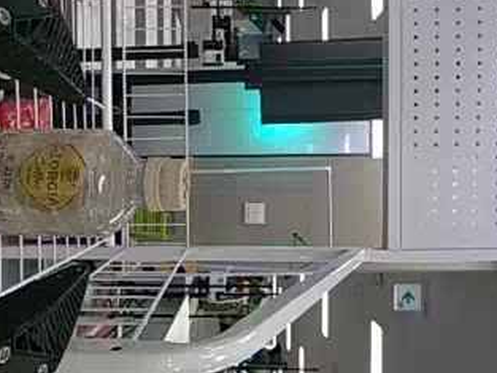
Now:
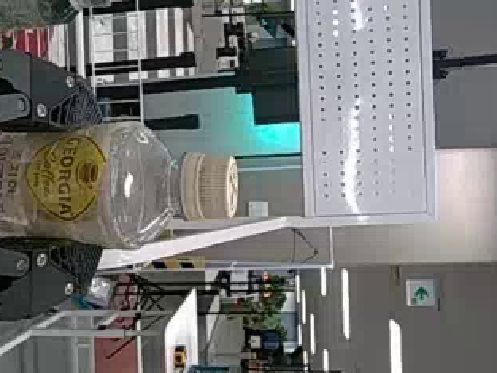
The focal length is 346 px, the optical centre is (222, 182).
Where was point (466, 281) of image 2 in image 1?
[454, 287]
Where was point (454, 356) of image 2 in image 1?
[439, 360]
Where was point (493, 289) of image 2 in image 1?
[482, 297]
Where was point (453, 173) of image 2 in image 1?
hidden
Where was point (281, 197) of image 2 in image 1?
[280, 199]
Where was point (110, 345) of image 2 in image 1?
hidden
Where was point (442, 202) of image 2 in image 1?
hidden
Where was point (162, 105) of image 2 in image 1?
[156, 97]
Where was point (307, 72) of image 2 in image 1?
[397, 70]
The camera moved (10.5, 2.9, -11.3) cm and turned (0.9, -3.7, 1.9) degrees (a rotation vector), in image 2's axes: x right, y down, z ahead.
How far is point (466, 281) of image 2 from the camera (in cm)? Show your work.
Match in image 1: (454, 287)
Lens distortion: small
With the camera's turn undone = (454, 287) rotated by (-0.9, 3.7, -1.9) degrees = (493, 290)
Shift in x = 493 - 466 = 27 px
Pixels from centre = 493 - 222 = 271 px
Depth = (focal length * move right - pixels from centre * move ahead) / shift = (346 * 10.5 - 271 * (-11.3)) / 27 = (3633 - (-3062.3)) / 27 = 6695.3 / 27 = 248.0 cm
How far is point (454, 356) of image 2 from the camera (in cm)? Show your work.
Match in image 1: (439, 360)
Lens distortion: small
With the camera's turn undone = (439, 360) rotated by (-0.9, 3.7, -1.9) degrees = (480, 367)
Shift in x = 480 - 454 = 26 px
Pixels from centre = 480 - 222 = 258 px
Depth = (focal length * move right - pixels from centre * move ahead) / shift = (346 * 10.5 - 258 * (-11.3)) / 26 = (3633 - (-2915.4)) / 26 = 6548.4 / 26 = 251.9 cm
